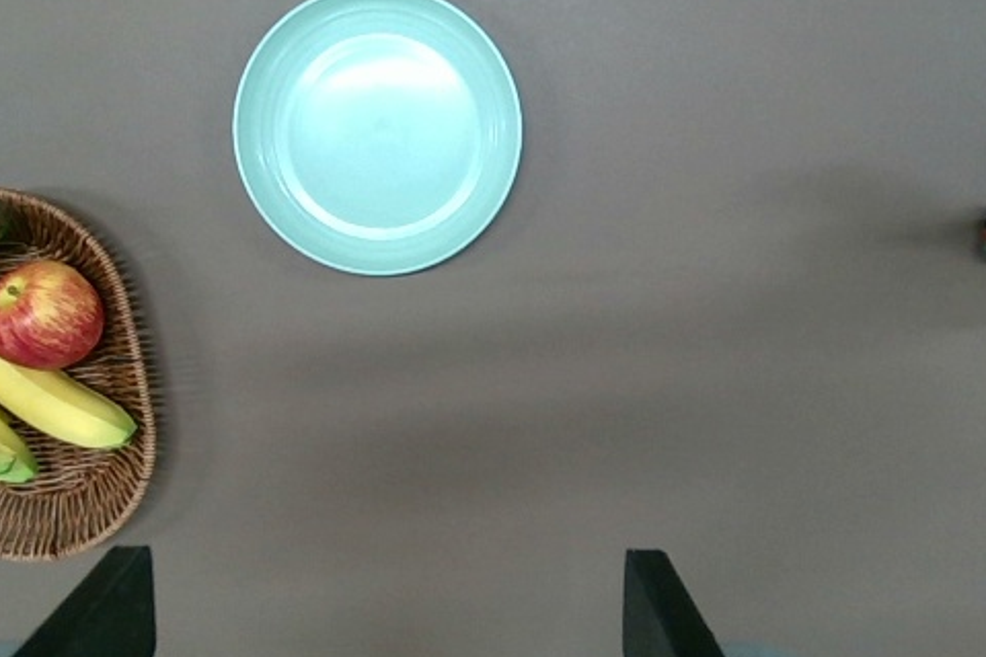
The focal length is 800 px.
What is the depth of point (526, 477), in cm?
60.2
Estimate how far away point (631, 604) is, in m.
0.145
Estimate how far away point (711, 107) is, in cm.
55.9
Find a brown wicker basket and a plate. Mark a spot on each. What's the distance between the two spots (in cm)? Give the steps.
Brown wicker basket: at (81, 497), depth ≈ 60.2 cm
Plate: at (378, 113), depth ≈ 56.1 cm
Gap in the image plane ≈ 36.5 cm
Depth gap = 60.2 − 56.1 = 4.1 cm
Total distance = √(gap in the image plane² + depth gap²) = √(36.5² + 4.1²) = 36.7 cm
